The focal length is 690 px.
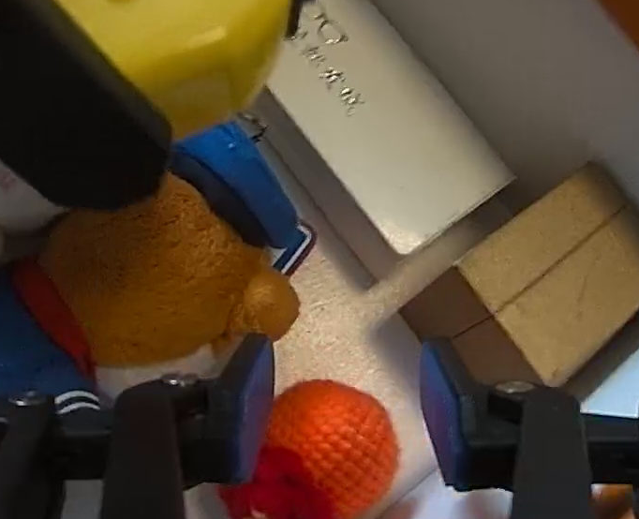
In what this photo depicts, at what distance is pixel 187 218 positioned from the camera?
6.62 inches

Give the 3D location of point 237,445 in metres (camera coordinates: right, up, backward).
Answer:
(-0.011, -0.026, -0.096)

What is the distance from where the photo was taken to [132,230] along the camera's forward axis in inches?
6.42

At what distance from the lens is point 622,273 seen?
7.73 inches

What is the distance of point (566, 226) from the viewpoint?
0.197m

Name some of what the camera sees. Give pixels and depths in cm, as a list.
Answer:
- orange crochet ball [335,446]: 16.7 cm

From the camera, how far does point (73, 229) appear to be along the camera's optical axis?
0.526 ft

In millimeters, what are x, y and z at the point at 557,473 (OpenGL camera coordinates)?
(26, -24, -74)

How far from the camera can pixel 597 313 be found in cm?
19.0

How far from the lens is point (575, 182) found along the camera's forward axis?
0.203m

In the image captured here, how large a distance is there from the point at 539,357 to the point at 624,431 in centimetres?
9.5

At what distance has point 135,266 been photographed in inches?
6.39

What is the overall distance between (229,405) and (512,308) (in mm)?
105

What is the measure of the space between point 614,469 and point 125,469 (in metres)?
0.062

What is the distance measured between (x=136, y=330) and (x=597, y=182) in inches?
5.52
